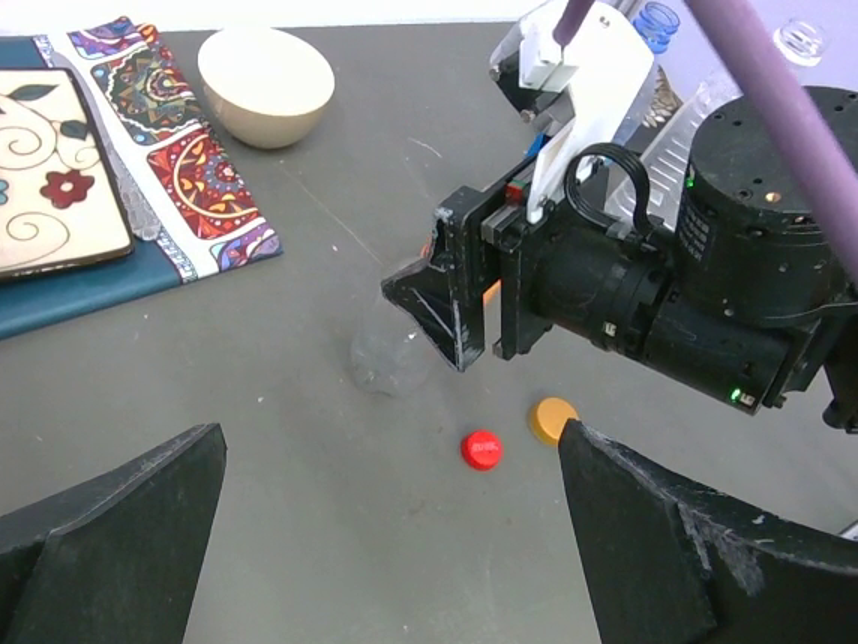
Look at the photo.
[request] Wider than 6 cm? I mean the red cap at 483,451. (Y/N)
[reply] N
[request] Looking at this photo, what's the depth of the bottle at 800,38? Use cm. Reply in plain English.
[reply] 46.0 cm from the camera.
